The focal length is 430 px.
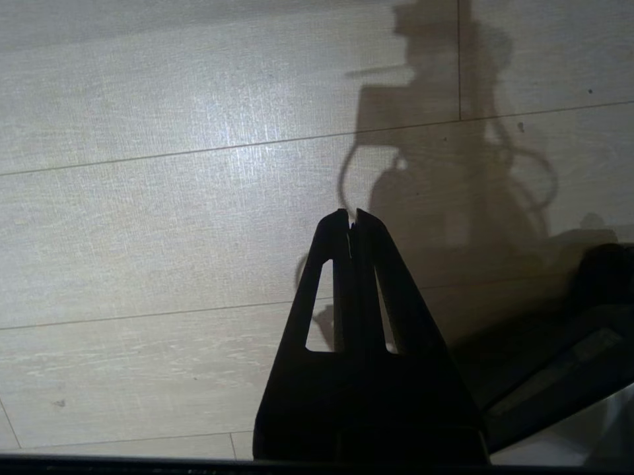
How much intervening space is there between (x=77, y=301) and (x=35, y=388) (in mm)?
158

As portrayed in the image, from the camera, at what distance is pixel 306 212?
49.5 cm

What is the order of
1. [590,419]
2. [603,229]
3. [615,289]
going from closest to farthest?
[590,419], [615,289], [603,229]

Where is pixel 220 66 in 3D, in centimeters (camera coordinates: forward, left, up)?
(44.4, 9.9, 17.8)

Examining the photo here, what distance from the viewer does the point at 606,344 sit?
0.313 metres

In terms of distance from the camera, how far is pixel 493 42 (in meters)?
0.436

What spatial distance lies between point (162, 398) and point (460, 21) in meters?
0.584

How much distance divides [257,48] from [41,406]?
22.00 inches

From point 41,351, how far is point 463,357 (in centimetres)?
55.2

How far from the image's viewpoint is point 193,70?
1.462 ft

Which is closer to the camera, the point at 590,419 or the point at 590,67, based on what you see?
the point at 590,419

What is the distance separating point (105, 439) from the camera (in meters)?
0.606

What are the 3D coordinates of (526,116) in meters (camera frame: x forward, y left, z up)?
(0.459, -0.224, 0.130)

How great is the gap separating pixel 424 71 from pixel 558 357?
0.980 feet

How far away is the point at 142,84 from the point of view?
45.0 cm

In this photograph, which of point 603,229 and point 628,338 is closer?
point 628,338

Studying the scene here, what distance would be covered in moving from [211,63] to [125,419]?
48.8 cm

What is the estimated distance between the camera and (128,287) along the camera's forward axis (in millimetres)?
527

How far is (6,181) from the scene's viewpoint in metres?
0.485

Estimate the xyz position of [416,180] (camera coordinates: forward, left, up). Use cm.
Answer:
(48.3, -11.2, 6.5)

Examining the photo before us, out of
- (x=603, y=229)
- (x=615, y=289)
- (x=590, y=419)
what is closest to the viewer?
(x=590, y=419)

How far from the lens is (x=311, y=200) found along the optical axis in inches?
19.32

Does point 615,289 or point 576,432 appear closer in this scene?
point 576,432
